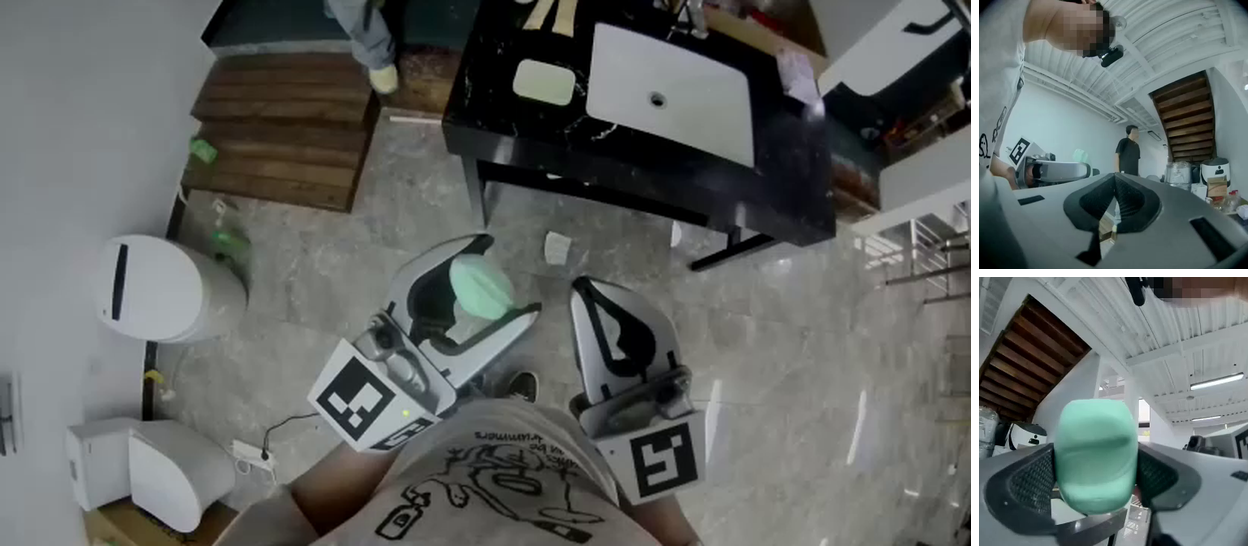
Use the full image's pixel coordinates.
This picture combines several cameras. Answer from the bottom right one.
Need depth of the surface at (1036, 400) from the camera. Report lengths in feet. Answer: 7.3 ft
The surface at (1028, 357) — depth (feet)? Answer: 5.2 ft
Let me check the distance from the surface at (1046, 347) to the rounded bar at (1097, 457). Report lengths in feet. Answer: 6.8 ft
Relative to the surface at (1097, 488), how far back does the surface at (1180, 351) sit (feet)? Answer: 5.5 ft
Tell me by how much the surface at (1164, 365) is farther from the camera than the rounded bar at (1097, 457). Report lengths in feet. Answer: 7.5 ft
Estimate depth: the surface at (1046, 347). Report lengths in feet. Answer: 5.1 ft
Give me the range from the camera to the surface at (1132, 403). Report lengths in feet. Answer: 7.6 ft
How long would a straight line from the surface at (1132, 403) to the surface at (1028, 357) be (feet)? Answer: 6.6 ft
